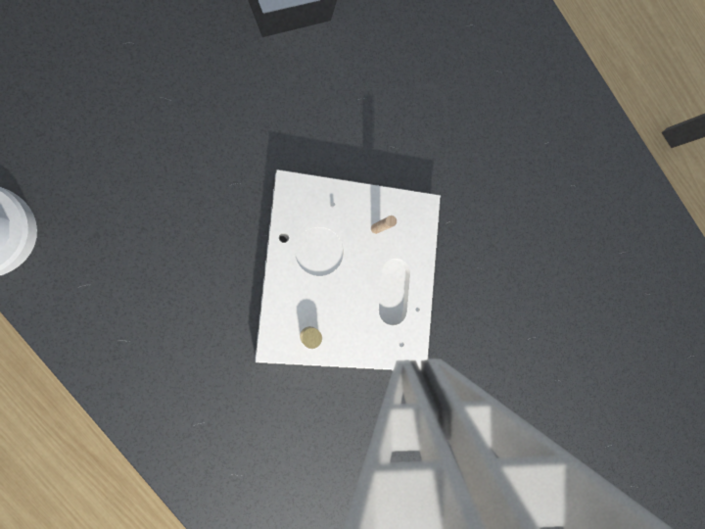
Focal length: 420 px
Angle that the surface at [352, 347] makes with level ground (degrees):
0
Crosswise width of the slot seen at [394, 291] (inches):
1.3
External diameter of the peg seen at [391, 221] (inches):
0.5
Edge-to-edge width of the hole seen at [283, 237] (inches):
0.4
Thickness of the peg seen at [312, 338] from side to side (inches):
0.8
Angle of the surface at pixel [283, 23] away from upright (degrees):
0
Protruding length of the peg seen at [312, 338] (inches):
0.8
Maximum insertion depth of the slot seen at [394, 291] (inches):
0.5
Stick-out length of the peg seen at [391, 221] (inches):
2.1
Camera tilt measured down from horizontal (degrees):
76
